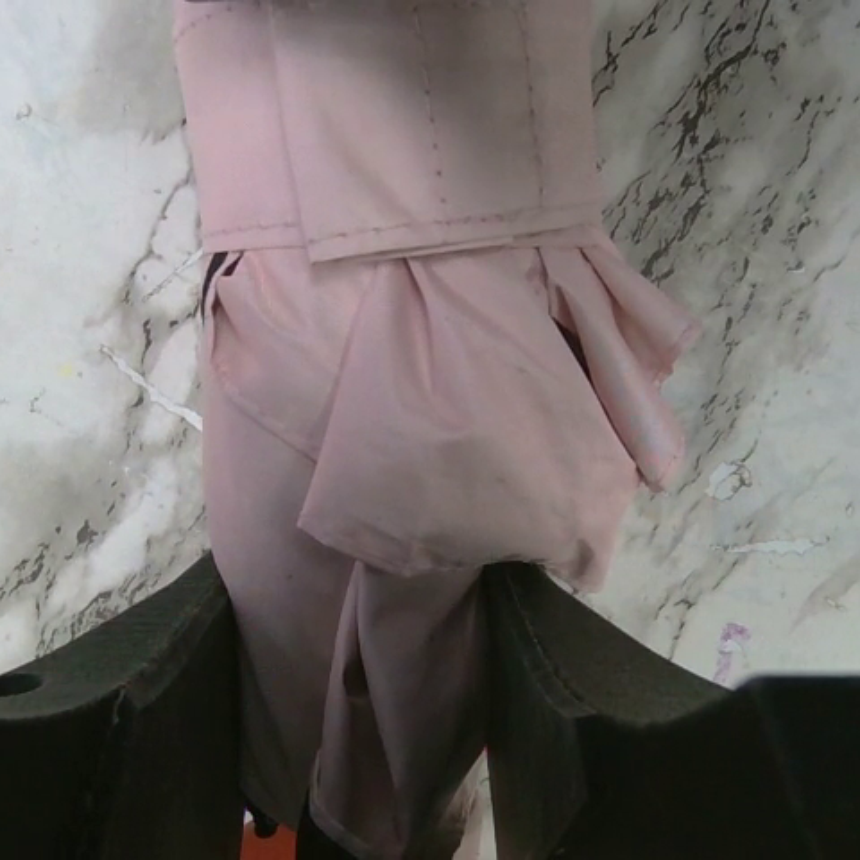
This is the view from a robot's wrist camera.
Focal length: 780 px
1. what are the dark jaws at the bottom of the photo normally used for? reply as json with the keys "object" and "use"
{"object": "gripper jaws", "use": "grasping and holding things"}
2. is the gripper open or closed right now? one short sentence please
the gripper is open, with its two jaws spread apart.
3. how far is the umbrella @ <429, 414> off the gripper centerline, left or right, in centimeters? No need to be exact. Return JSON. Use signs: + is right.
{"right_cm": 1}
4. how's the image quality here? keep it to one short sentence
it's a bit soft and grainy, but the main things are still easy to make out.
